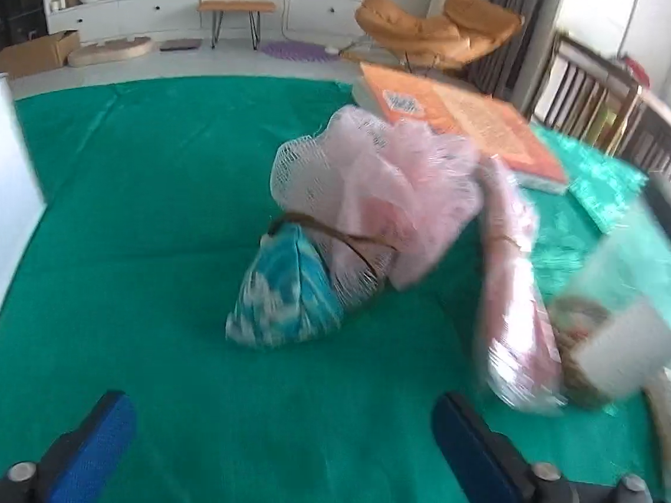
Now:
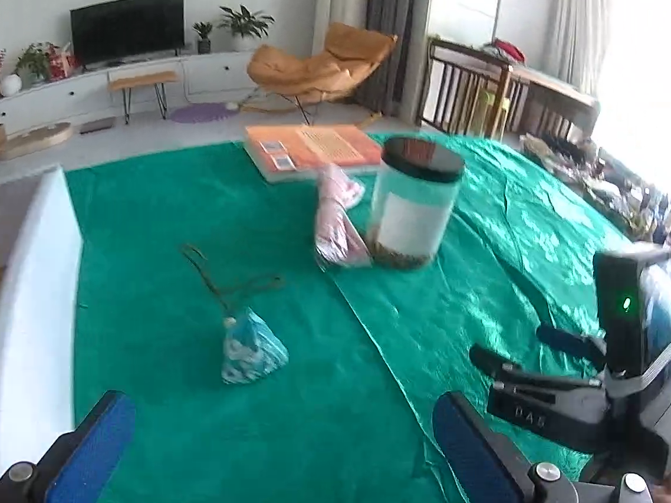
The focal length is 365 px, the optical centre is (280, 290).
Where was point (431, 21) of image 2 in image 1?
[562, 15]
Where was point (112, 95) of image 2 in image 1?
[201, 15]
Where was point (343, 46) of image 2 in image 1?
[464, 15]
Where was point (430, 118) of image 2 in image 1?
[542, 117]
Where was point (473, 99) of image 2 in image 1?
[593, 111]
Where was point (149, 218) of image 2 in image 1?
[158, 181]
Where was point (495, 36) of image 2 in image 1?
[623, 50]
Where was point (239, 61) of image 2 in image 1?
[347, 5]
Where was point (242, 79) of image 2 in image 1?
[347, 25]
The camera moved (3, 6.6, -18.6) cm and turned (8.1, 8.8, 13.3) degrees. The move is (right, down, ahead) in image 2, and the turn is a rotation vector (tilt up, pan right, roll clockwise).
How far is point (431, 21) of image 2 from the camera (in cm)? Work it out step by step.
In image 1: (562, 15)
Lens distortion: too large to triangulate
Depth ≈ 174.9 cm
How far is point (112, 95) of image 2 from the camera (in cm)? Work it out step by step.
In image 1: (201, 15)
Lens distortion: too large to triangulate
Depth ≈ 210.5 cm
